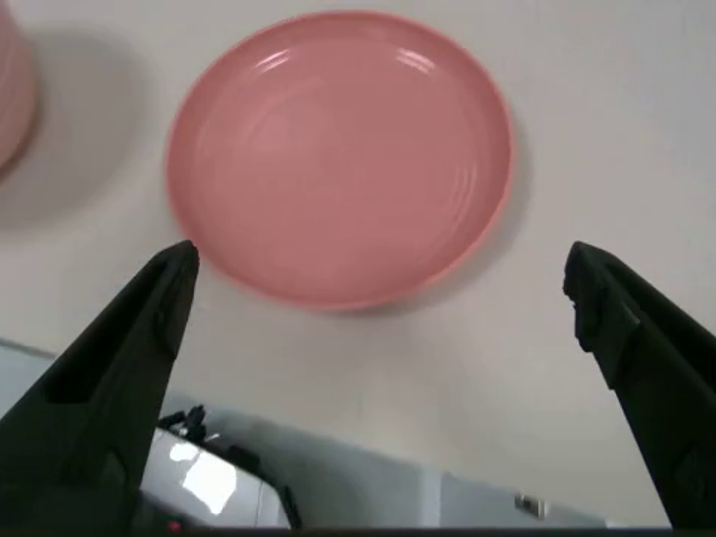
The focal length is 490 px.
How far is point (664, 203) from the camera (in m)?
0.231
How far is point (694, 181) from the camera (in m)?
0.233
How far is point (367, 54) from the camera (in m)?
0.262
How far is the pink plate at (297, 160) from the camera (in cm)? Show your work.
Actual span ≈ 16.8 cm
Opposite edges: (167, 160), (512, 160)
Apparent span = 512 − 167 = 345 px
Distance from the camera = focal length × actual span ÷ apparent span = 490 × 16.8 ÷ 345 = 23.9 cm
